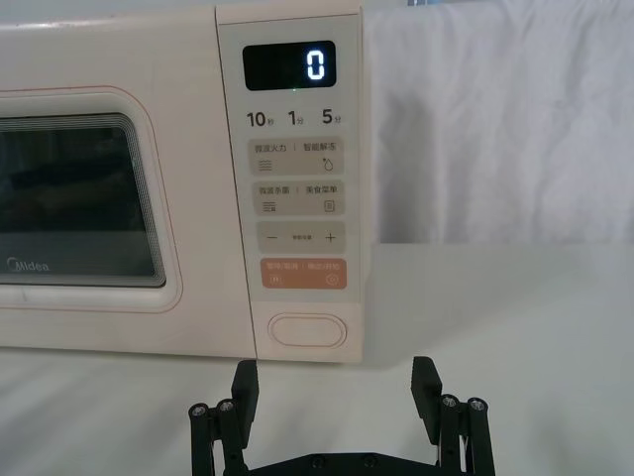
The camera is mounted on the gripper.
At what distance from the camera does the point at column 413, row 294 appear?
(A) 18.7 centimetres
(B) 40.7 centimetres
Answer: B
Do you think the cream keys near column 297, row 189 or the button near column 308, row 331 is closer to the camera?
(A) the cream keys
(B) the button
Answer: A
what is distance of the orange key near column 304, row 274 to the camera
(A) 26.7 centimetres
(B) 40.6 centimetres
(C) 61.6 centimetres
Answer: A
The point at column 442, row 304 — depth?
(A) 19.5 centimetres
(B) 9.8 centimetres
(C) 38.6 centimetres
Answer: C
Depth to the point at column 315, row 245, please.
(A) 25.8 centimetres
(B) 7.1 centimetres
(C) 13.6 centimetres
(D) 3.8 centimetres
Answer: A
The point at column 261, row 60: more than 50 centimetres from the lens or not?
(A) No
(B) Yes
Answer: A
